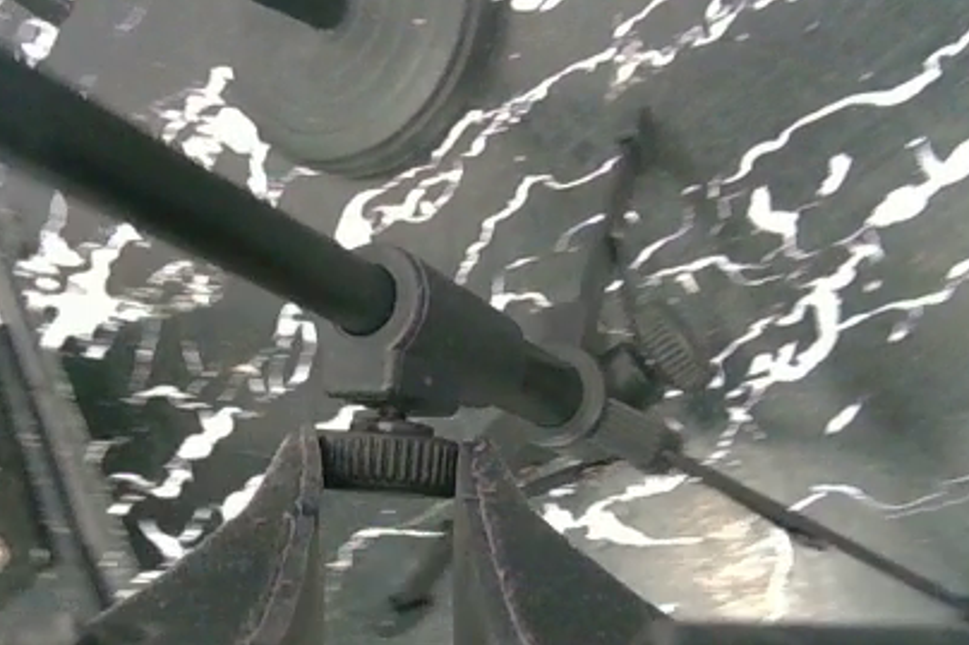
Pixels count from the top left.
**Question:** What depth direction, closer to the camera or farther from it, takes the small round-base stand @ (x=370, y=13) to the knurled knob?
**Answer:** Closer

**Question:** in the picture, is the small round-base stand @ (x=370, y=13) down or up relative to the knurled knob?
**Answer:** Up

